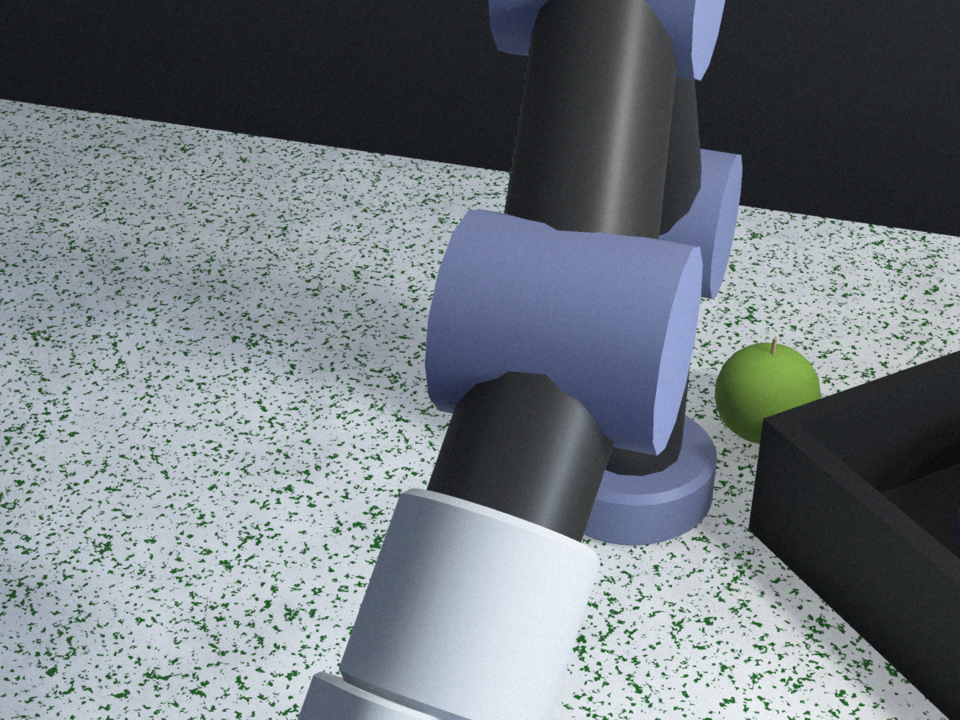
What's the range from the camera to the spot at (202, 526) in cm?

86.2

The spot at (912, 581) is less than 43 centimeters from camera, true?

no

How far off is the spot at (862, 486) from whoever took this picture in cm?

77.3

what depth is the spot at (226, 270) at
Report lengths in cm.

108.7

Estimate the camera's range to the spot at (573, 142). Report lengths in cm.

54.9

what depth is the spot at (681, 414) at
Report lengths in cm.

84.0

